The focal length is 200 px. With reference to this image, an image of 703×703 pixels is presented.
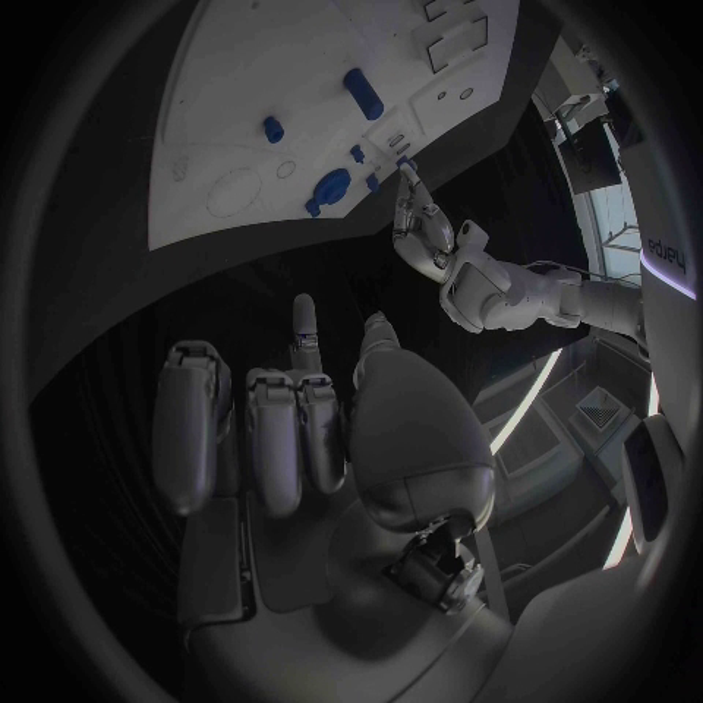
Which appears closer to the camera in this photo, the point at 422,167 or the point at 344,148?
the point at 344,148

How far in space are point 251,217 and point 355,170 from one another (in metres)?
0.173

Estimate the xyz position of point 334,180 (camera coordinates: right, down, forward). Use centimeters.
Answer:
(-1.8, -19.8, 24.3)

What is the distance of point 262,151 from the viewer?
0.459 feet

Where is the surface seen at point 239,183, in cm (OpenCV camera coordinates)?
(-11.2, -14.0, 15.7)

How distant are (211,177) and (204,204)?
0.030 metres

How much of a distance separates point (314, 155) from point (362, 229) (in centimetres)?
46.5

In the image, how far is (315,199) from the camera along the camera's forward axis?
0.270 m

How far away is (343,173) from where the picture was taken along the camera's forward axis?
0.244 metres

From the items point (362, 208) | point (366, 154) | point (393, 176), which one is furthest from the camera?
point (362, 208)

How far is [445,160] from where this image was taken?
0.382m

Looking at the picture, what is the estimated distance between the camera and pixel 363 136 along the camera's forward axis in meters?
0.193

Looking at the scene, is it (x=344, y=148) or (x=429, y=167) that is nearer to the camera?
(x=344, y=148)

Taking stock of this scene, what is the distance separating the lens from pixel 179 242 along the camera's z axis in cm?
16.6

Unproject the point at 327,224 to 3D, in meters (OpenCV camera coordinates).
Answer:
(-0.045, -0.236, 0.419)

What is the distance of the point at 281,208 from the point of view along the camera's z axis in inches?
9.89

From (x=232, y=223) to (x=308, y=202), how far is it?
0.412 feet

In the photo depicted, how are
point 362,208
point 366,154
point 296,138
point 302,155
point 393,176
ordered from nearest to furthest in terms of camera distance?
point 296,138
point 302,155
point 366,154
point 393,176
point 362,208

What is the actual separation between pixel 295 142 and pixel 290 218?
0.162m

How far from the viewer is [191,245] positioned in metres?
0.187

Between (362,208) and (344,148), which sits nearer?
(344,148)

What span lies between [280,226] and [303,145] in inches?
6.56

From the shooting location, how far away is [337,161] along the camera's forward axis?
223 millimetres
